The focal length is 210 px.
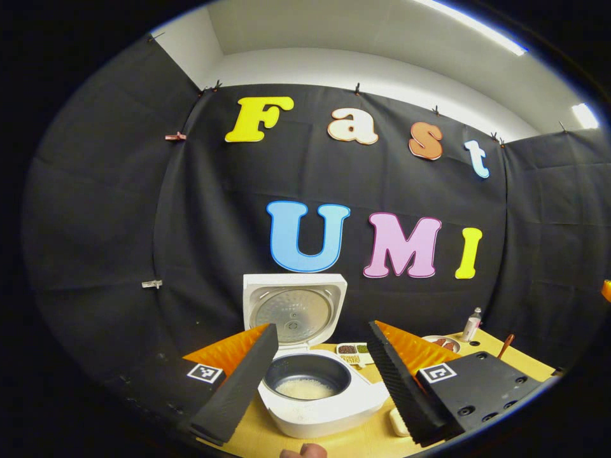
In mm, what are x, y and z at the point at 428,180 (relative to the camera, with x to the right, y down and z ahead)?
(570, -260, 800)

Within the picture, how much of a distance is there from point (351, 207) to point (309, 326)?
1.805 ft

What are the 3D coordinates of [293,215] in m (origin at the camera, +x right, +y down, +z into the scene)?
(-0.050, -0.062, 0.808)

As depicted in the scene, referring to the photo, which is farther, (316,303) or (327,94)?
(327,94)

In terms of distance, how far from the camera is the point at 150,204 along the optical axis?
0.670 meters

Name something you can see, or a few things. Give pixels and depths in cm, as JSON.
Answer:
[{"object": "pot", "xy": [307, 386], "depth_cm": 38.8}]

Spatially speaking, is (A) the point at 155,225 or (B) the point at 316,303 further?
(A) the point at 155,225

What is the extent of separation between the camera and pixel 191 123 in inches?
30.80

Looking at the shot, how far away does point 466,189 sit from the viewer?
0.793 m

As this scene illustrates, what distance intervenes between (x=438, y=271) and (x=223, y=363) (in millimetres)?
977

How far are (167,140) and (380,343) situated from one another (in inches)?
41.71

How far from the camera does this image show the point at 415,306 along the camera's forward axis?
0.773 m

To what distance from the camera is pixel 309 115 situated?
82.1cm

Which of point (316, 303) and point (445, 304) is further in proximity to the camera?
point (445, 304)

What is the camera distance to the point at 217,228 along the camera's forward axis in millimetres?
791

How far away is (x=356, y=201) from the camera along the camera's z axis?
0.812 metres

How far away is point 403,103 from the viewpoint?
2.753ft

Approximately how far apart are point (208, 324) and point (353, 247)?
774mm
